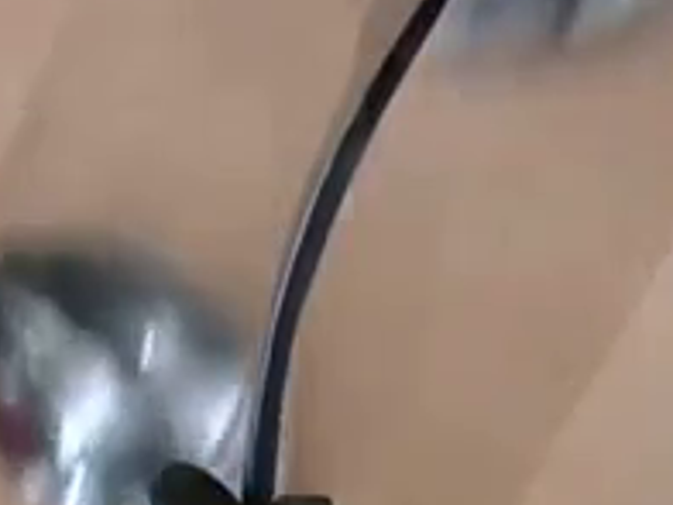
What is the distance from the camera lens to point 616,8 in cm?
17.2

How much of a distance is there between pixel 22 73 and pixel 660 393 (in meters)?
0.106

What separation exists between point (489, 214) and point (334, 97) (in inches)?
1.12

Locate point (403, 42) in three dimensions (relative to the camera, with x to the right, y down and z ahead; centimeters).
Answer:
(0.9, -3.0, 16.9)

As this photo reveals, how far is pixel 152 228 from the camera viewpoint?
0.543ft

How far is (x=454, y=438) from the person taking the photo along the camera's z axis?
0.552ft

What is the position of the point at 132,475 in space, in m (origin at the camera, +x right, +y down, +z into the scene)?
(-0.031, 0.033, 0.163)

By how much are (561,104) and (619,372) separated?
40 millimetres

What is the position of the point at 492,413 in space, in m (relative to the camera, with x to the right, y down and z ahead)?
(0.023, 0.024, 0.169)

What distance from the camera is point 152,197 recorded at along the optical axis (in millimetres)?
166

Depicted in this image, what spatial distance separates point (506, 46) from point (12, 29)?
0.239 ft

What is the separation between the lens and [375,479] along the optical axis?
0.167 metres

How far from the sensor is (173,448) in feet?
0.538

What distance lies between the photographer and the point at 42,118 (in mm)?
165

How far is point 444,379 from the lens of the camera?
0.554ft

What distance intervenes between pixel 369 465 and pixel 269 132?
0.052 metres

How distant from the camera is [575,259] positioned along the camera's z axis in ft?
0.562
